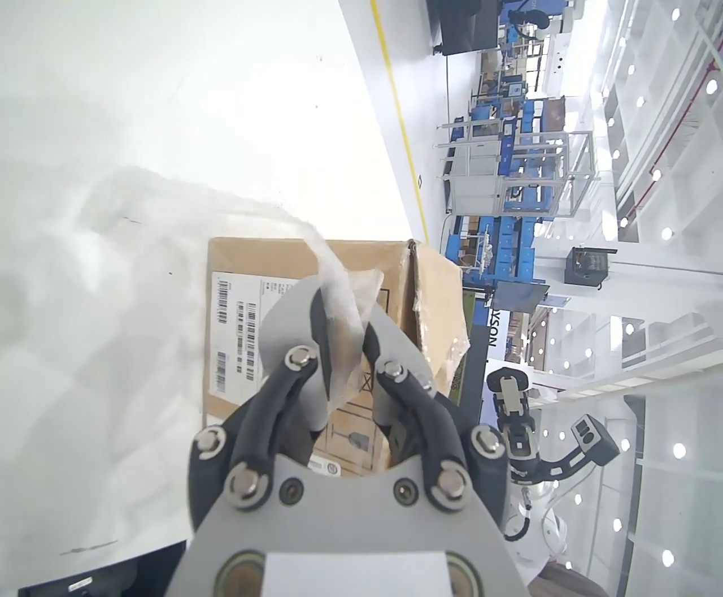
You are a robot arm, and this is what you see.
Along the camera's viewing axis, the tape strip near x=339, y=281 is 12 cm out.
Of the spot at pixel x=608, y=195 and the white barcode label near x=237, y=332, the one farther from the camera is the spot at pixel x=608, y=195.
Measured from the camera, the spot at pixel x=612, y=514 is 429 cm away.
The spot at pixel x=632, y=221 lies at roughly 446 cm from the camera.
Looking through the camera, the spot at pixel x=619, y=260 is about 406 cm away.
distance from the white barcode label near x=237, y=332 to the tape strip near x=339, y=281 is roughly 12 cm
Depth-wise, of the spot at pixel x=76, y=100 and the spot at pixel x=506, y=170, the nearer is the spot at pixel x=76, y=100.
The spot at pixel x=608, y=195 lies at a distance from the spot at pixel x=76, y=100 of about 685 cm.
